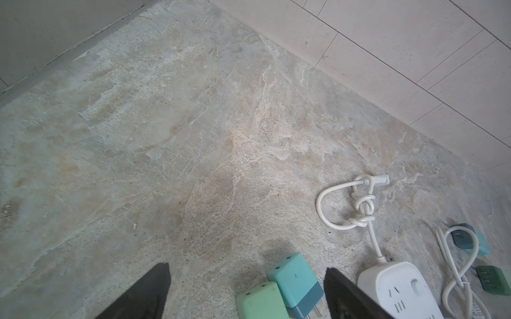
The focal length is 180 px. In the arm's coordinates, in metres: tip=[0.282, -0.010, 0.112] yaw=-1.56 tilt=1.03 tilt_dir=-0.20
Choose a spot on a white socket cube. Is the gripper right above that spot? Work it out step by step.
White socket cube: at (398, 290)
Going straight down, the gripper lands at: (208, 277)
Offset right in the image ≈ 0.225 m
Offset up in the image ≈ -0.013 m
Image right, in the arm's axes = (cos(yaw), sin(yaw)) = (cos(-1.56), sin(-1.56)) = (0.011, -1.000)
Image up, in the arm's axes = (-sin(yaw), cos(yaw)) = (1.000, 0.011)
Move = offset right * image right + offset up * image up = 0.225 * (0.011, -1.000) + (-0.013) * (1.000, 0.011) = (-0.011, -0.225) m
New position = tip + move = (0.282, -0.010) + (-0.011, -0.225) = (0.271, -0.235) m
Distance to move = sqrt((-0.011)^2 + (-0.225)^2) = 0.225 m
Lined up (within 0.02 m)? 0.225 >= 0.02, so no
